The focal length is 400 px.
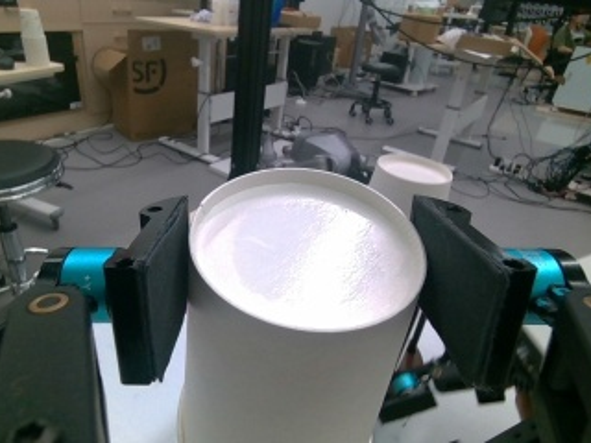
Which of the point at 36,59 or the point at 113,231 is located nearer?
the point at 36,59

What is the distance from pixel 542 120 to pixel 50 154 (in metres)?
4.275

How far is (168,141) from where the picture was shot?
2.454 meters

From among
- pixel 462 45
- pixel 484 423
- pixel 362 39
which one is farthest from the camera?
pixel 362 39

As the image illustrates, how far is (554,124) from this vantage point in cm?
387.1

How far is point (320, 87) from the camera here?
3956mm

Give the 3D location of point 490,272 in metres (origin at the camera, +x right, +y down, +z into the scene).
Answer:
(0.036, 0.009, 0.077)

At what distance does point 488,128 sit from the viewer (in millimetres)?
3273

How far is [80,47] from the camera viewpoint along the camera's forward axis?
2.287 meters

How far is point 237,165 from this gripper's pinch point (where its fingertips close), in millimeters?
1417

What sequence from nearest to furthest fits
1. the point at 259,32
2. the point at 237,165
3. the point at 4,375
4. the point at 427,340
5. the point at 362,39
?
the point at 4,375 < the point at 427,340 < the point at 259,32 < the point at 237,165 < the point at 362,39

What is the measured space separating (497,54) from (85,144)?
237.6 centimetres

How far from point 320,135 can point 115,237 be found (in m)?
1.159

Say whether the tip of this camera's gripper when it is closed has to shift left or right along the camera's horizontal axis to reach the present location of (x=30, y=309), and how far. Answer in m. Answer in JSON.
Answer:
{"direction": "left", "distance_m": 0.044}

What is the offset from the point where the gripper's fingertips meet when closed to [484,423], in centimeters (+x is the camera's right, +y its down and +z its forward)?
(16.0, 16.5, 24.0)

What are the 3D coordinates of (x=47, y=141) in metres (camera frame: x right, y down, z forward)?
(-1.490, -0.482, 2.281)

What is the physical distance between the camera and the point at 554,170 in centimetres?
263.8

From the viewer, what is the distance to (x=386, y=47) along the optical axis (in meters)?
4.078

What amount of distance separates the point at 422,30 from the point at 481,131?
1.403m

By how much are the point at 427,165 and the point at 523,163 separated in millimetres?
2913

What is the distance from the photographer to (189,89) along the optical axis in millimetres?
2552

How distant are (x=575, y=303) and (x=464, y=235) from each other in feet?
0.076

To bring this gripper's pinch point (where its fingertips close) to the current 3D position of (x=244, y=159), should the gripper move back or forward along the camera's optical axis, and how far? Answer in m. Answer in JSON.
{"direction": "forward", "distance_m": 1.359}

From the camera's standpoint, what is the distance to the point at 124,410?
1.022 feet

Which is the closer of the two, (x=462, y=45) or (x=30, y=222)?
(x=30, y=222)

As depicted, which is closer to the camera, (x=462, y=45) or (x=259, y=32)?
(x=259, y=32)

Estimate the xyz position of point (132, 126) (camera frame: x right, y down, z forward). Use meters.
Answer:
(-1.018, -0.591, 2.415)
